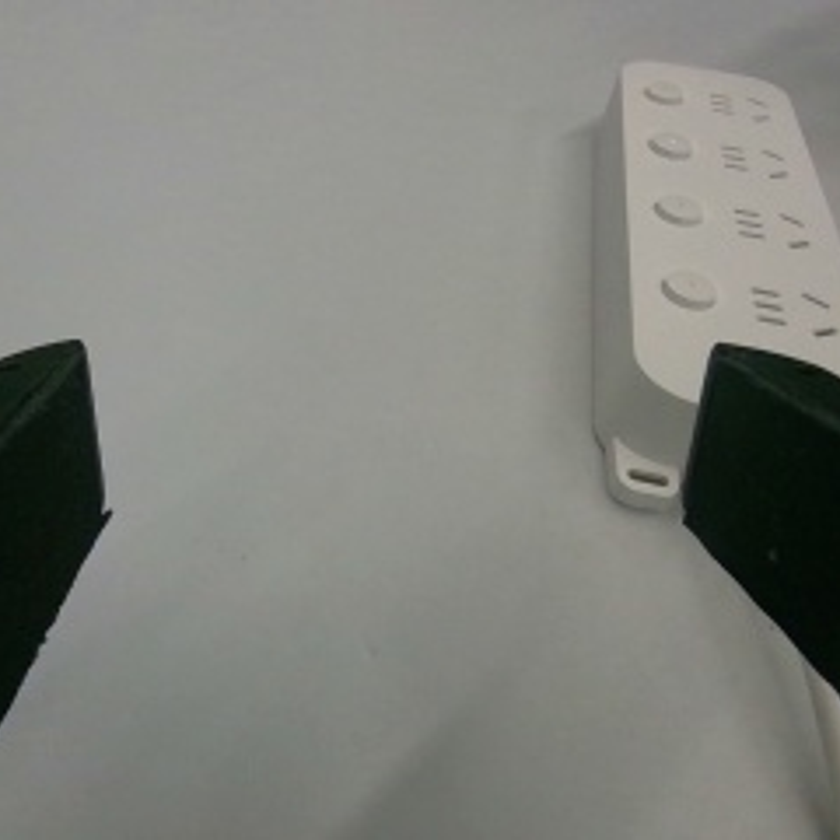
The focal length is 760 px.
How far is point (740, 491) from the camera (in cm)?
9.3
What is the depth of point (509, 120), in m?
0.351
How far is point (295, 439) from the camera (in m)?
0.217
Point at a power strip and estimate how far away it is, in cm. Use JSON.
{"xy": [719, 253], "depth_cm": 23.4}
